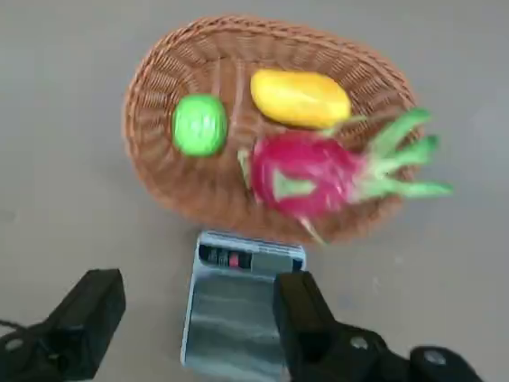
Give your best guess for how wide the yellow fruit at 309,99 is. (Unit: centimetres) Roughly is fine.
6
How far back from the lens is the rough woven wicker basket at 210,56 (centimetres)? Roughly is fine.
43
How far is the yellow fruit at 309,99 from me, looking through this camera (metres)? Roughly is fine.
0.39
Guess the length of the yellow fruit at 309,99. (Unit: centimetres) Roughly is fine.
11
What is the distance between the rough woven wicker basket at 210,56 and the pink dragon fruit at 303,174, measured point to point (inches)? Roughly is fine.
8
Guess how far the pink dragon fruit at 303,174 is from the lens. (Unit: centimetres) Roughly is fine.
35
